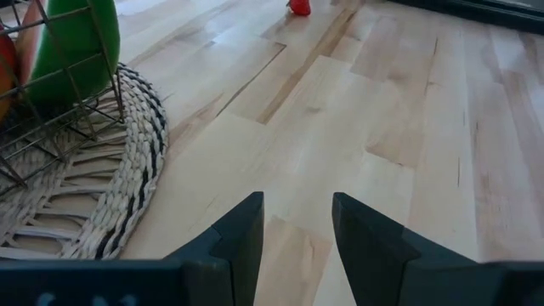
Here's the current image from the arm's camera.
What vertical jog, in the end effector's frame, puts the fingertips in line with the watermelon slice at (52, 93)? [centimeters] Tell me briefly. It's 3.4 cm up.
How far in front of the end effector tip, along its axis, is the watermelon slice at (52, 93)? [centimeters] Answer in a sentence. The fingertips would come level with the watermelon slice at (52, 93) after a forward move of 7.9 cm.
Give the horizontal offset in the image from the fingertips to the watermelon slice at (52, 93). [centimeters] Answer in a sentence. The TCP must translate sideways to align with the watermelon slice at (52, 93), by 15.2 cm to the left.
